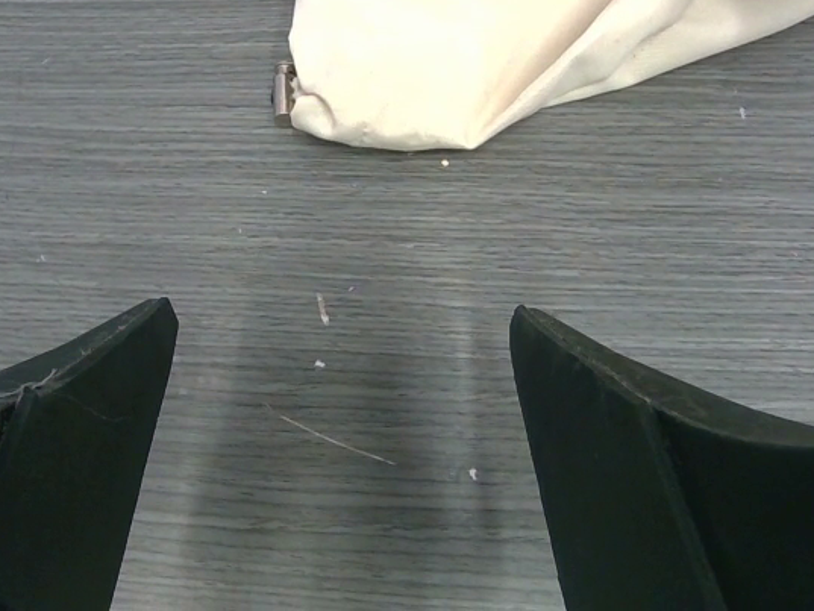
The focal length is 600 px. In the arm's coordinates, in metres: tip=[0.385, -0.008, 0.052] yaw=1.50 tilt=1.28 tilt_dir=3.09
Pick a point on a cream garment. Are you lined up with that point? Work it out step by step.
Cream garment: at (463, 8)
Going straight down, the gripper lands at: (351, 352)
Error right in the image: about 0.039 m
Error up in the image: about 0.114 m
Image right, in the arm's axes = (cos(yaw), sin(yaw)) = (cos(1.50), sin(1.50)) = (0.071, 0.997)
Image up, in the arm's axes = (-sin(yaw), cos(yaw)) = (-0.997, 0.071)
Move = error right * image right + error up * image up = 0.039 * (0.071, 0.997) + 0.114 * (-0.997, 0.071) = (-0.111, 0.047) m
New position = tip + move = (0.385, -0.008) + (-0.111, 0.047) = (0.274, 0.039) m
Length of the move = sqrt((-0.111)^2 + 0.047^2) = 0.121 m
Lined up (within 0.02 m)? 0.121 >= 0.02, so no
